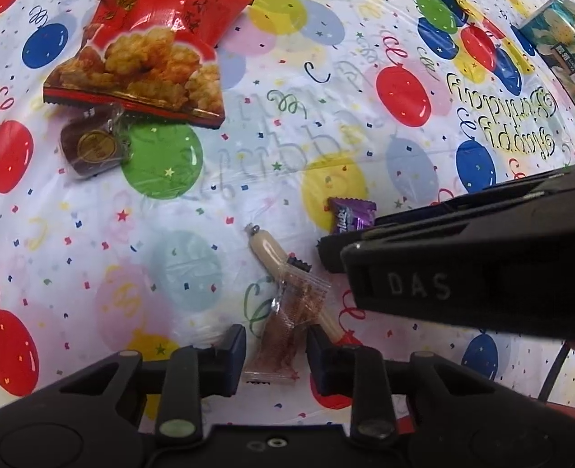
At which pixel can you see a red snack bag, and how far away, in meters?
(145,49), 0.132 meters

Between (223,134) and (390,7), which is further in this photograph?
(390,7)

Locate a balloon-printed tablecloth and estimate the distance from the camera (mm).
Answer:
(239, 162), 179 mm

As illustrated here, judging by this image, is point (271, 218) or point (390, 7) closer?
point (271, 218)

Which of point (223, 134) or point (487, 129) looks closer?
point (223, 134)

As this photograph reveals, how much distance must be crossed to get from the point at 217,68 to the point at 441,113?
0.531 feet

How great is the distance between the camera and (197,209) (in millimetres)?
170

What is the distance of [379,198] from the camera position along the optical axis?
0.195m

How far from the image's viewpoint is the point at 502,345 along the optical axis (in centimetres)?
20.1

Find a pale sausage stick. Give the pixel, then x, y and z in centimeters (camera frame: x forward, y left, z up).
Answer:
(266, 248), at (17.0, 1.1, -0.7)

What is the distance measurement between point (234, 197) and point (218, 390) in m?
0.102

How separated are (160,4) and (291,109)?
98mm

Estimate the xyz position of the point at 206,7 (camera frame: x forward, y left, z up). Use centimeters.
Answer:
(14.7, 4.2, 12.2)

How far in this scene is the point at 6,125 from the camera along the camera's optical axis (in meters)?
0.149

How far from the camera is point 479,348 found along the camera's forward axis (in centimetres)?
19.6

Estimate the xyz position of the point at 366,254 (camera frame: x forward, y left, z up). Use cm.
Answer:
(8.7, -2.1, -0.5)

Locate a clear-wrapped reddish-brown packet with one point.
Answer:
[285, 333]

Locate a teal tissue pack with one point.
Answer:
(574, 58)

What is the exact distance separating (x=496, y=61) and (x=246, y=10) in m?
0.237

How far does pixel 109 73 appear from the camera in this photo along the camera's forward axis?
0.135 meters

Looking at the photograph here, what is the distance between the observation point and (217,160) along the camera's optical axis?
17.7 cm

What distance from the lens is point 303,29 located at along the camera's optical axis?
0.674 ft
